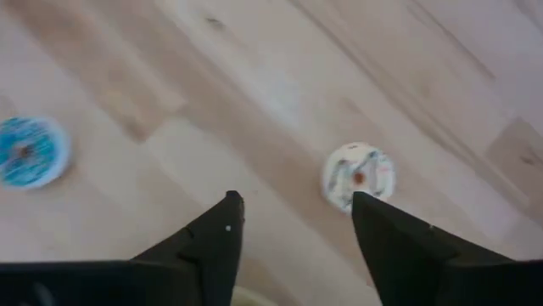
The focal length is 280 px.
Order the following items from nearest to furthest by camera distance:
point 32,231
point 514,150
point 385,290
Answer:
point 385,290, point 32,231, point 514,150

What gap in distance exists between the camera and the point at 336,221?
199mm

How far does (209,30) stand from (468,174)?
22.2 cm

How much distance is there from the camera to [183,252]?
0.204 ft

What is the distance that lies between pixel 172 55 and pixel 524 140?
27.4 centimetres

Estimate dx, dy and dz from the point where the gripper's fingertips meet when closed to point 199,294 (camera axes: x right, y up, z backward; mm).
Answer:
(-27, -12, 48)

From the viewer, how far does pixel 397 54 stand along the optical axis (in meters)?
0.21

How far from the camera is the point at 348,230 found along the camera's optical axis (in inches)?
7.84

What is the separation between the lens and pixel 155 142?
0.646 ft

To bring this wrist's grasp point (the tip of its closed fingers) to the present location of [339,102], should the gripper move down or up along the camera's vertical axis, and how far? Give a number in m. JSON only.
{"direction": "up", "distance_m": 0.058}

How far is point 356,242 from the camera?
0.20 metres

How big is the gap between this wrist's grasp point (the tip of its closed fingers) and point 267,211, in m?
0.09

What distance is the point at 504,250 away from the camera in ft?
0.67

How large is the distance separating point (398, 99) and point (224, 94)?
0.426 ft

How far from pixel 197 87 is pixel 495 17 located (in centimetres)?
23.7

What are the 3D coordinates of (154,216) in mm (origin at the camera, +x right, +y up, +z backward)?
(-82, -42, -194)

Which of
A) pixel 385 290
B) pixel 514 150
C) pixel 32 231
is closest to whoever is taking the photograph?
pixel 385 290

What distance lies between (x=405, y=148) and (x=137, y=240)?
20.4 cm

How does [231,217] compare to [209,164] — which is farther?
[209,164]

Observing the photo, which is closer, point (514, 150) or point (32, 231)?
point (32, 231)

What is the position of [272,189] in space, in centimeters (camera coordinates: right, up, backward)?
(0.0, -2.3, -19.9)

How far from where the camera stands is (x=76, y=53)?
7.82 inches

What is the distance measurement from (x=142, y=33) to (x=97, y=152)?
92mm

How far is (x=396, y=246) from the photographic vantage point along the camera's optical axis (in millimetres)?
75

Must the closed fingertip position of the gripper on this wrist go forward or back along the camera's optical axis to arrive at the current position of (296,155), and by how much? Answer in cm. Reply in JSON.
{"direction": "forward", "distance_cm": 9.2}

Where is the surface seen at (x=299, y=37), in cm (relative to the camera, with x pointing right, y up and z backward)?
(2.1, 8.9, -20.7)
